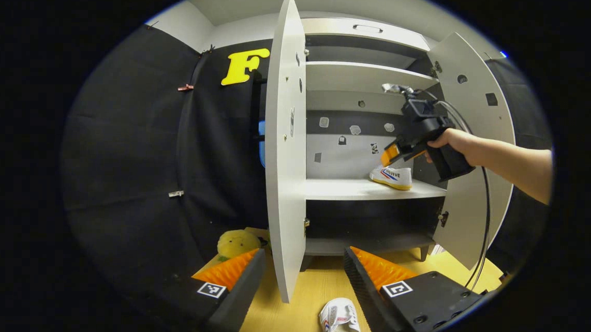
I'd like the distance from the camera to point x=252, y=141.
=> Its depth is about 82.8 cm.
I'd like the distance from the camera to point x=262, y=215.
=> Its depth is about 85.3 cm.
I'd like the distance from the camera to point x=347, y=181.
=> Its depth is about 60.2 cm.
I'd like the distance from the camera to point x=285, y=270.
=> Its depth is about 20.7 cm.
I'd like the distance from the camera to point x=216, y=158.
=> Its depth is about 84.7 cm.
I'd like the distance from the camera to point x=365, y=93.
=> Its depth is about 63.5 cm.
